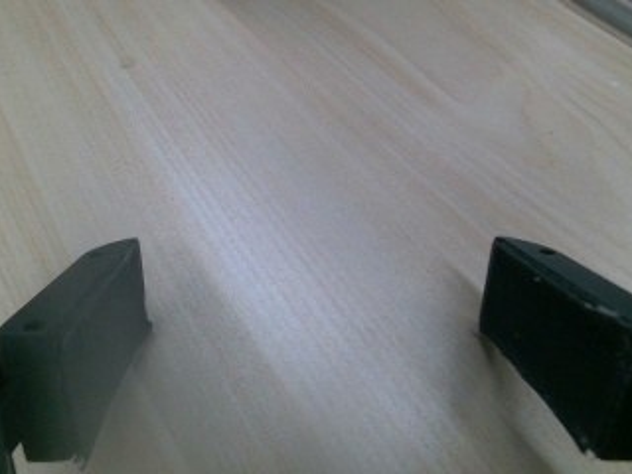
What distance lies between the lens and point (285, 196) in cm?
11.9

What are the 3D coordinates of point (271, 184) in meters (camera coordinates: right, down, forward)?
(-0.013, -0.015, 0.121)

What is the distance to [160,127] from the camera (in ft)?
0.421

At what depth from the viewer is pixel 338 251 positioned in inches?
4.40

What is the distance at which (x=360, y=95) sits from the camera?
5.49 inches

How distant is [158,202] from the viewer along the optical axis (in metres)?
0.115

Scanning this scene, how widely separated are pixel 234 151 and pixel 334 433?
80 millimetres

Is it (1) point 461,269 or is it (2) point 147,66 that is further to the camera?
(2) point 147,66

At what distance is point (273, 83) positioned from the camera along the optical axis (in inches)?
5.51

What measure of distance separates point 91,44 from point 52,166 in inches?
2.16

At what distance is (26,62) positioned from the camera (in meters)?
0.139

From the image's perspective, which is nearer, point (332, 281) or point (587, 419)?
point (587, 419)

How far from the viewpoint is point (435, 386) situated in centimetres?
9.7

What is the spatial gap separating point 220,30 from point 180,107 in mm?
39

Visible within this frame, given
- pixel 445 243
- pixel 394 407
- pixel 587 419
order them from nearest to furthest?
pixel 587 419, pixel 394 407, pixel 445 243

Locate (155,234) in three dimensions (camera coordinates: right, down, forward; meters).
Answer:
(-0.043, -0.001, 0.111)

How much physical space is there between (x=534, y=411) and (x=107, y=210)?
0.375 feet
